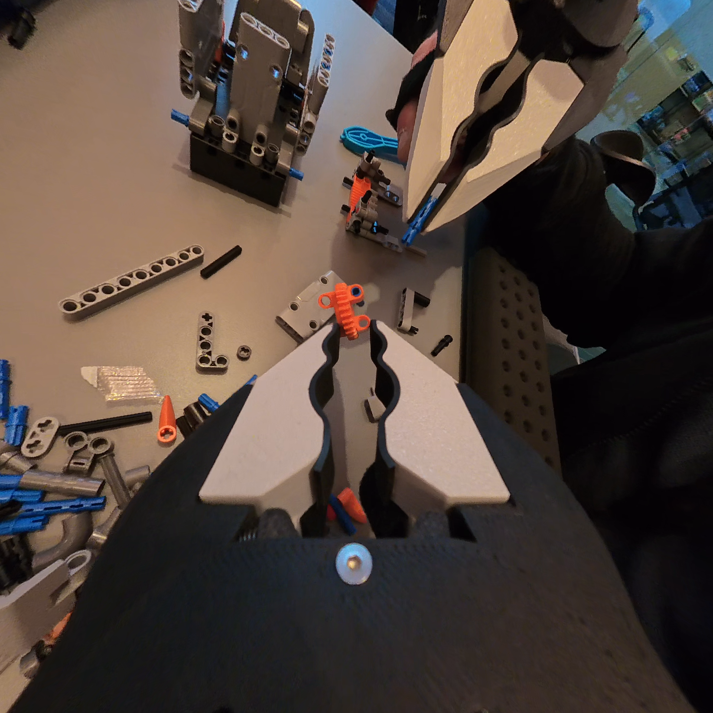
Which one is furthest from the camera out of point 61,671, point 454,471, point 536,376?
point 536,376

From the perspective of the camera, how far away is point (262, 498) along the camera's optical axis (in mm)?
63

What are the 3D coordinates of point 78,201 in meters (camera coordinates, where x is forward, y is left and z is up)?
(0.156, 0.146, 0.081)

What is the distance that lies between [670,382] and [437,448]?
253mm

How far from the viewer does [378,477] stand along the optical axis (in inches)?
3.04

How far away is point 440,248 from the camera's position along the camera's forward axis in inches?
11.61

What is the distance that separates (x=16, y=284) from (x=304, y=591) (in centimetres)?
18.1

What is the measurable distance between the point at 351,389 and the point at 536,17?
204mm

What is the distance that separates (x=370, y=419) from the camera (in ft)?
0.637

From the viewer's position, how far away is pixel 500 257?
30.4 cm

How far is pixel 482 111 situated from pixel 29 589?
276 millimetres

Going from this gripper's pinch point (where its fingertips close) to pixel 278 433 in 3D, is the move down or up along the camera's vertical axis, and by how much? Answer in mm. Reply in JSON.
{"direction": "down", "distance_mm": 35}

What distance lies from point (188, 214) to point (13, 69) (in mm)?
111

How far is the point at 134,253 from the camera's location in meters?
0.161

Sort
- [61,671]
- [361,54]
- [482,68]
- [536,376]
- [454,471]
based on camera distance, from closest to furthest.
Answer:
[61,671], [454,471], [482,68], [536,376], [361,54]

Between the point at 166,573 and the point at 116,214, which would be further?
the point at 116,214

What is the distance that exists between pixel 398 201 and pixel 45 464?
303 mm

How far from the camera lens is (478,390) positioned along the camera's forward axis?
0.760 ft

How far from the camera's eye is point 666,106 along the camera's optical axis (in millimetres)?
2914

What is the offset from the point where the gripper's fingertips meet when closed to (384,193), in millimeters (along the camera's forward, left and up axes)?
(125, -26, 135)

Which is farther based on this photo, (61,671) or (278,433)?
(278,433)

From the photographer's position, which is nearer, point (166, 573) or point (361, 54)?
point (166, 573)

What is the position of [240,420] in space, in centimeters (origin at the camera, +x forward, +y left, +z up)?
(8.1, 3.2, -1.7)

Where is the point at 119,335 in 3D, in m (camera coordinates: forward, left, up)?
(0.145, 0.115, 0.010)

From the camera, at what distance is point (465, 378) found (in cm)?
24.9

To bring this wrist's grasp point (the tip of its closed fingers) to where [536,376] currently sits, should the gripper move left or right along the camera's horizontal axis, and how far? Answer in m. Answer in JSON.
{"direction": "right", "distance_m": 0.158}

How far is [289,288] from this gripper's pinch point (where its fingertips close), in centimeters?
7.2
